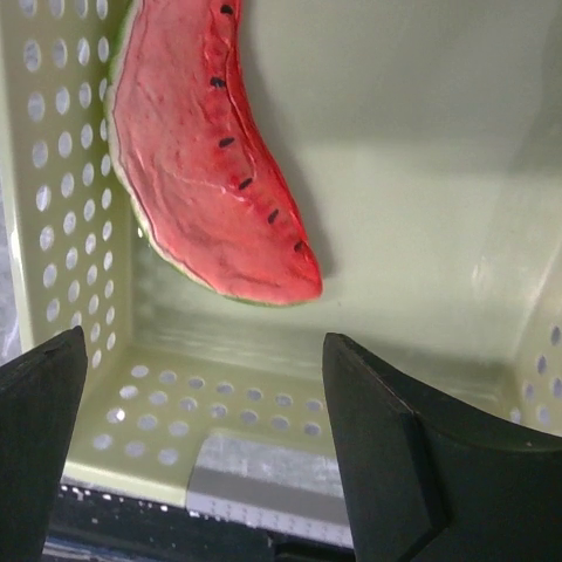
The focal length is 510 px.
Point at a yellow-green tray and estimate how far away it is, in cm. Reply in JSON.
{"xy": [59, 176], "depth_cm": 17.8}
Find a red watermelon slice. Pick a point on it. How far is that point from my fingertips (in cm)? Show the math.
Where the fingertips would meet: at (204, 342), depth ≈ 14.9 cm
Red watermelon slice: at (211, 152), depth ≈ 19.6 cm
Ahead = object depth - fingertip depth = 19.6 - 14.9 = 4.7 cm
Right of the fingertips ≈ 0.1 cm
Down from the fingertips ≈ -6.7 cm
Total distance = √(ahead² + right² + down²) = √(4.7² + 0.1² + (-6.7)²) = 8.2 cm
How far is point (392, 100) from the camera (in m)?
0.199
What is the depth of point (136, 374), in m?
0.255
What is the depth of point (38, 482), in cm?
11.2
